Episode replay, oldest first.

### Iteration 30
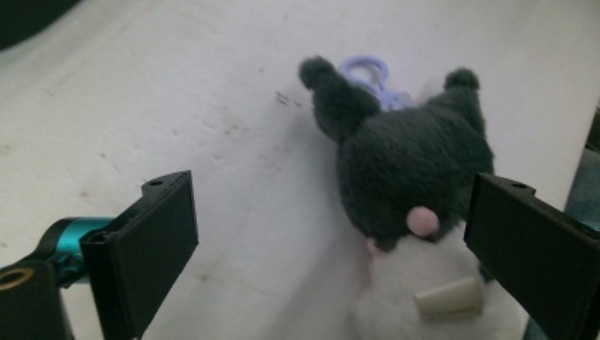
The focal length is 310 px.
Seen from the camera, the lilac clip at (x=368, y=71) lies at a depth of 18.4 cm.
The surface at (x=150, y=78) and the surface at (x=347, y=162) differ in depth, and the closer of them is the surface at (x=347, y=162).
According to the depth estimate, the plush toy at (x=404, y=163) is 12.2 cm from the camera.
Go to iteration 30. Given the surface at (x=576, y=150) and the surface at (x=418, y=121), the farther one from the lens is the surface at (x=576, y=150).

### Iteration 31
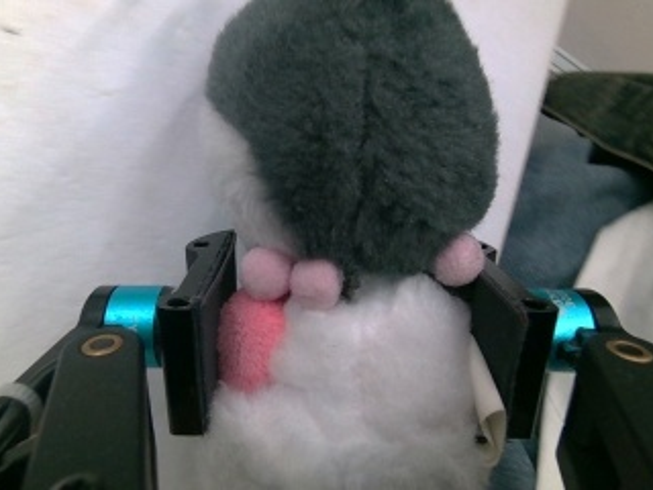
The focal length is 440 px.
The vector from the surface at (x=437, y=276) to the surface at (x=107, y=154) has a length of 8.8 cm.
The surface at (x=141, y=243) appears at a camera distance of 11.0 cm.
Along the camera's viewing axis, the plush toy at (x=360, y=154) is 7.2 cm out.
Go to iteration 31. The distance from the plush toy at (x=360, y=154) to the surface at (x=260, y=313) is 3.4 cm.
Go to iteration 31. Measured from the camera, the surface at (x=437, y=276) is 8.6 cm away.
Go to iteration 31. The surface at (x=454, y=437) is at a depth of 7.8 cm.
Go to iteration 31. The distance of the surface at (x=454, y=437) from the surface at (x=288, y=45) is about 7.2 cm.
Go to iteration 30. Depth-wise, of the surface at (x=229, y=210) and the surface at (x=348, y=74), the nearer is the surface at (x=229, y=210).
